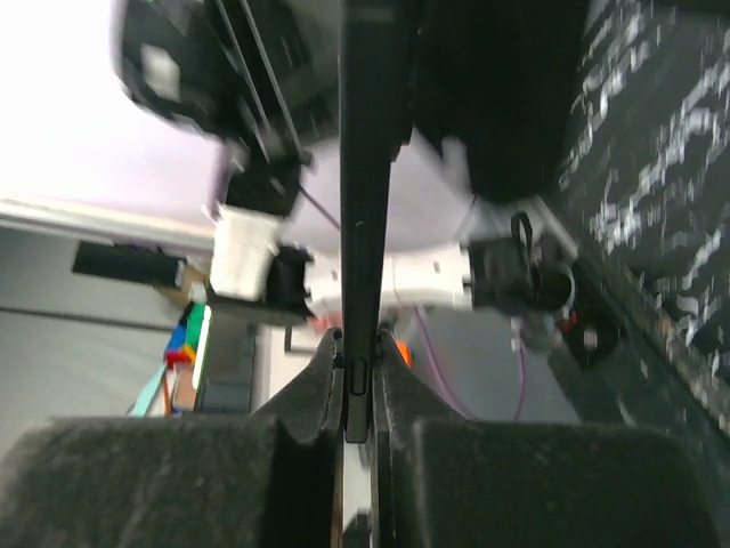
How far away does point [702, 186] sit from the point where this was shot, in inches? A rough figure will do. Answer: 16 inches
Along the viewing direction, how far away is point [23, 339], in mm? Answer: 2743 millimeters
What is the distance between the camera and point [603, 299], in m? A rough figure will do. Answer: 0.51 meters
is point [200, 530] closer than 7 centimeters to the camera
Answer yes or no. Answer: yes
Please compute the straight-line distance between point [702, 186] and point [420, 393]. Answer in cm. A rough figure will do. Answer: 46 centimeters
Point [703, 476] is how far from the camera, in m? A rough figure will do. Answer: 0.37 meters
